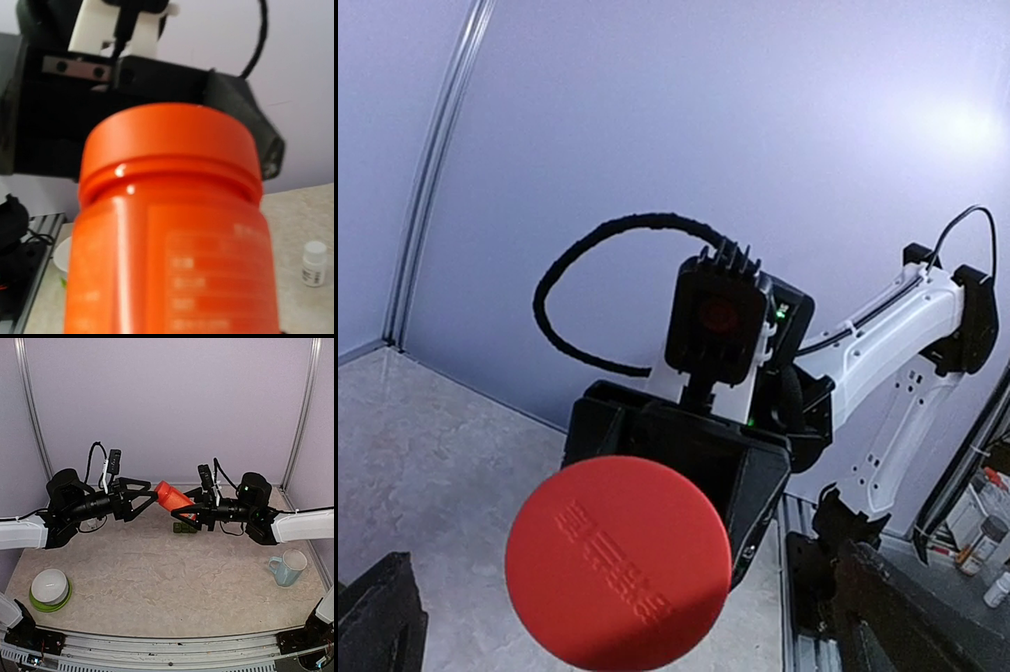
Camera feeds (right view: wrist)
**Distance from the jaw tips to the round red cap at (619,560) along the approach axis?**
0.7 centimeters

